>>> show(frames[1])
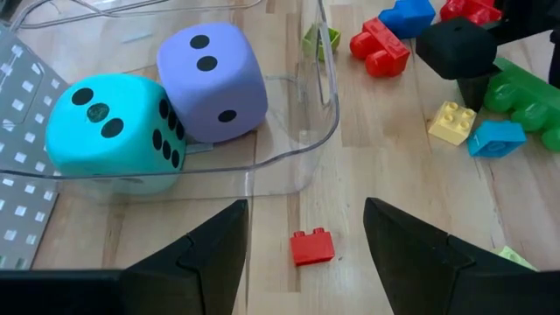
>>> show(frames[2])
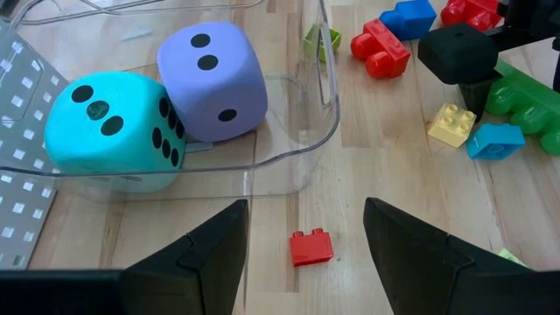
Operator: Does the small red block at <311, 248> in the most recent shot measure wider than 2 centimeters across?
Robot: Yep
